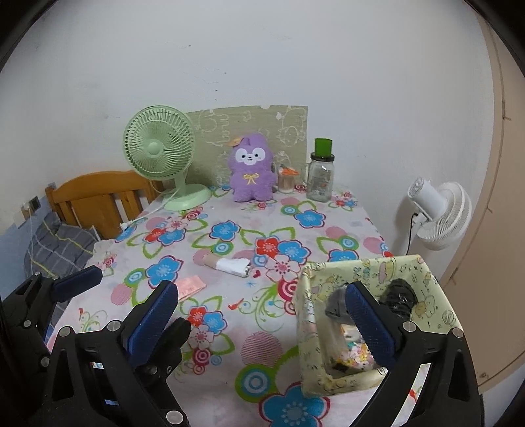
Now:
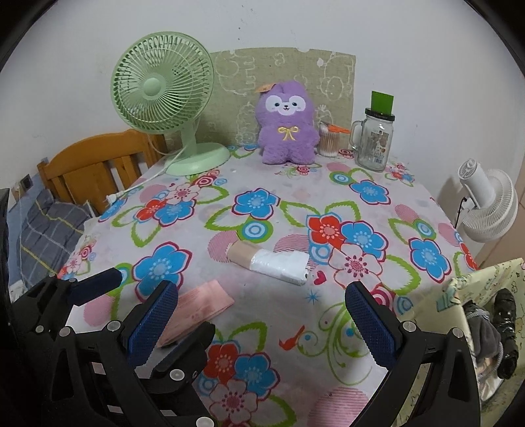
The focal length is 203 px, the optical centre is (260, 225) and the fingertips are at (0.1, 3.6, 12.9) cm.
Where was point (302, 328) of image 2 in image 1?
[242, 299]
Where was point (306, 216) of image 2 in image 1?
[256, 238]
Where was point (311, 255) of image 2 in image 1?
[253, 261]
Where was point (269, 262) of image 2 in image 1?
[226, 264]
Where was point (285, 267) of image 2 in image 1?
[234, 266]
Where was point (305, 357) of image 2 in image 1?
[242, 314]
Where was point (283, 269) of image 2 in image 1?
[233, 268]
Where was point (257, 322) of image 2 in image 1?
[217, 295]
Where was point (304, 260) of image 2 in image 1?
[245, 263]
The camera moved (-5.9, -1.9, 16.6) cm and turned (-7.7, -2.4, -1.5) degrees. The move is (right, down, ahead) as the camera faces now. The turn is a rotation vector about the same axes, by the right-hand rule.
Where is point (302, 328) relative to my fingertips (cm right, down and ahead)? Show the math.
Match in image 1: (242, 299)
Lens distortion: too large to triangulate
Depth by eye ~ 17.2 cm
Right of the camera ~ 3.9 cm
Down from the camera ~ 9.8 cm
Offset = (right, down, depth) - fingertips = (3.9, 9.8, 17.2) - (0.1, 3.6, 12.9) = (3.8, 6.2, 4.3) cm
Between the fingers? no
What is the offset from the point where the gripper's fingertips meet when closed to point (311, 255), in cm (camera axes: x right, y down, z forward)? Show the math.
Match in image 1: (253, 261)
Lens distortion: small
Without the rotation = (253, 261) rotated by (7.7, 2.4, 1.5) degrees = (261, 233)
Shift in x = 261 - 311 = -50 px
Pixels from centre = 261 - 260 = 1 px
Depth = (focal length * move right - pixels from centre * move ahead) / shift = (203 * (-5.9) - 1 * 16.6) / (-50) = (-1197.7 - 16.6) / (-50) = -1214.3 / (-50) = 24.3 cm
Right of the camera = (x - centre x) * depth / focal length = (311 - 260) * 24.3 / 203 = 6.1 cm
Down from the camera = (y - centre y) * depth / focal length = (255 - 225) * 24.3 / 203 = 3.6 cm
Offset = (right, down, depth) - fingertips = (6.1, 3.6, 24.3) - (0.1, 3.6, 12.9) = (6.0, 0.0, 11.4) cm
Between the fingers? no
